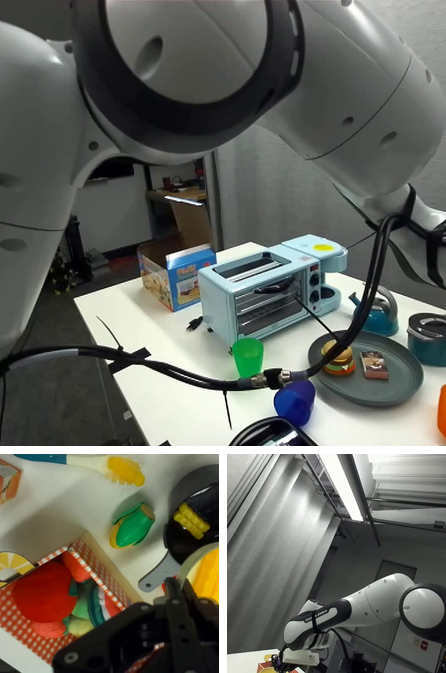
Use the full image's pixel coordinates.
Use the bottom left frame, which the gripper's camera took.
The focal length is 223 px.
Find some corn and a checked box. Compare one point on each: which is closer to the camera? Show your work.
Corn: at (134, 527), depth ~ 29.0 cm
Checked box: at (5, 618), depth ~ 33.5 cm
Compare the depths: 29.0 < 33.5
Closer to the camera: corn
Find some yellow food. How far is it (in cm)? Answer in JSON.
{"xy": [216, 572], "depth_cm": 18.2}
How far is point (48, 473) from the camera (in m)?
0.297
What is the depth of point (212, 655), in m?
0.089
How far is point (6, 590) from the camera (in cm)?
33.8
